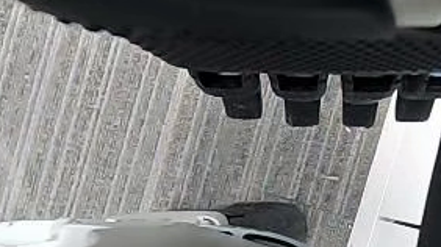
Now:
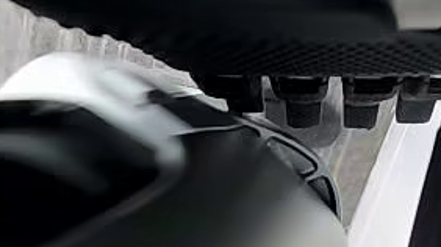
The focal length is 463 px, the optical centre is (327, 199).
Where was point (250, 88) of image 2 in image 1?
on the gripper
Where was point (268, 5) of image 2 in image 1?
on the gripper
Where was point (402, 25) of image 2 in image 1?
on the gripper
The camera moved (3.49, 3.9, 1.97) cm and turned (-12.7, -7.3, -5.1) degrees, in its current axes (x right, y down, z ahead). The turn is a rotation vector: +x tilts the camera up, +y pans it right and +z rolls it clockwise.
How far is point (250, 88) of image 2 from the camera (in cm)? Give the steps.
In image 1: it moves with the camera, so can't triangulate
Estimated depth ≈ 11.8 cm
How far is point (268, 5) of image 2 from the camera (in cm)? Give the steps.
In image 1: it moves with the camera, so can't triangulate
Estimated depth ≈ 5.5 cm
